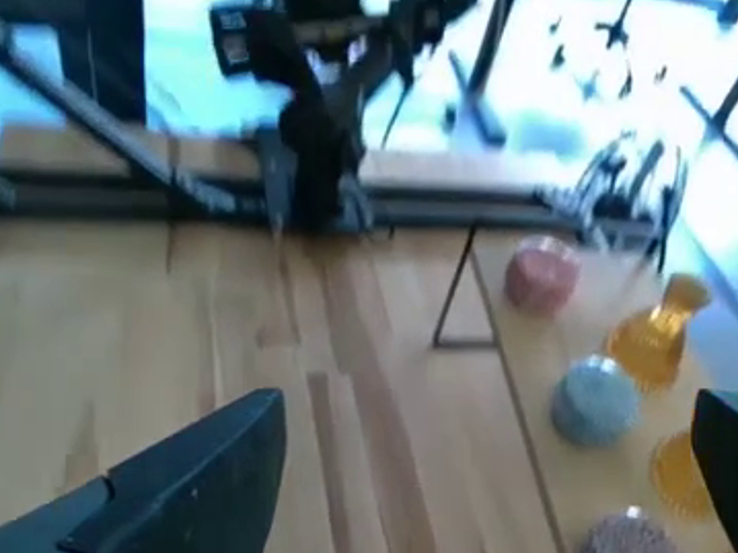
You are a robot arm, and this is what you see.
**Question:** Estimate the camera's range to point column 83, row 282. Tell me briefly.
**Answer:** Point column 83, row 282 lies at roughly 715 mm from the camera.

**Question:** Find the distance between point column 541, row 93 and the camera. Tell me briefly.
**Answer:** The depth of point column 541, row 93 is 3099 mm.

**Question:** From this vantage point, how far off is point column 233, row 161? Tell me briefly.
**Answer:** The distance from the camera to point column 233, row 161 is 891 mm.

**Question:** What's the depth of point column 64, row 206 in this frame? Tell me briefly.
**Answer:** From the viewpoint of this photo, point column 64, row 206 is 768 mm away.

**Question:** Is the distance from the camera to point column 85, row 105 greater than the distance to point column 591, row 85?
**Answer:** no

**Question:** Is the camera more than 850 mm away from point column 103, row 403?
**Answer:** no

